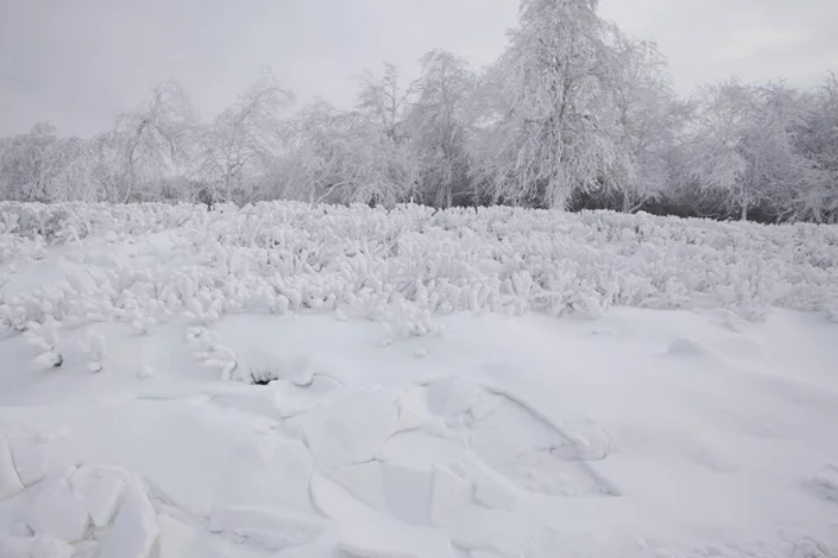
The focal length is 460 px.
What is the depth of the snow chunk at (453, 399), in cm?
244.1
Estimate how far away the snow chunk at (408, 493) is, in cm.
197.8
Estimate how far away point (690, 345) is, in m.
3.02
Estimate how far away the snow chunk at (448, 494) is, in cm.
194.9
